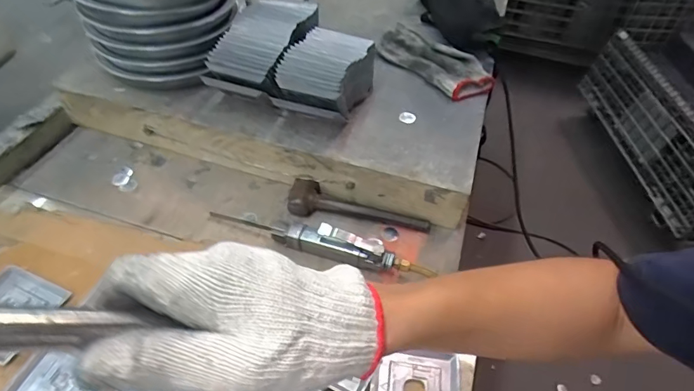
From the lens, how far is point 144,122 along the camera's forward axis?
2.139 feet

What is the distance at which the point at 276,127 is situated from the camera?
0.615m

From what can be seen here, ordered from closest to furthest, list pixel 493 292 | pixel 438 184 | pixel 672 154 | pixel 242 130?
pixel 493 292, pixel 438 184, pixel 242 130, pixel 672 154

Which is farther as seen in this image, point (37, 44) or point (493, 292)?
point (37, 44)

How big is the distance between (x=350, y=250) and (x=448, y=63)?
34.0 cm

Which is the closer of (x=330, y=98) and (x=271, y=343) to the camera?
(x=271, y=343)

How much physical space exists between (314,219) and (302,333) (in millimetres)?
396

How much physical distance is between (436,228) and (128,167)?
0.446 metres

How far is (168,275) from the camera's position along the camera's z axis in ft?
0.697

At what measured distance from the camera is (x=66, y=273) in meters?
0.532

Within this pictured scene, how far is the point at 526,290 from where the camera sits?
1.016 feet

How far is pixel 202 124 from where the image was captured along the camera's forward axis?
0.618m

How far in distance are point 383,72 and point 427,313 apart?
52.3 centimetres

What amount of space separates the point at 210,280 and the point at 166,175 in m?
0.485

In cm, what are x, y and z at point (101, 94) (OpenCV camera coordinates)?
(-35.0, -14.4, 64.6)

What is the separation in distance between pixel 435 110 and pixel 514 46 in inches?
54.55

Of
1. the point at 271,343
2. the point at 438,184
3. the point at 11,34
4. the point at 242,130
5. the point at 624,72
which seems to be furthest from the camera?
the point at 624,72

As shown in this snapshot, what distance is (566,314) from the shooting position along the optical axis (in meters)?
0.321

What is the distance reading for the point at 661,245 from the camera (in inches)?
52.25

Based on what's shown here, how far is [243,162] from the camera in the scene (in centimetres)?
64.3

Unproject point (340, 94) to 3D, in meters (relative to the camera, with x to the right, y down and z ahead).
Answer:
(-0.008, -0.124, 0.556)

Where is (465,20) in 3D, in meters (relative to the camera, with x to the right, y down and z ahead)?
(0.186, -0.273, 0.705)
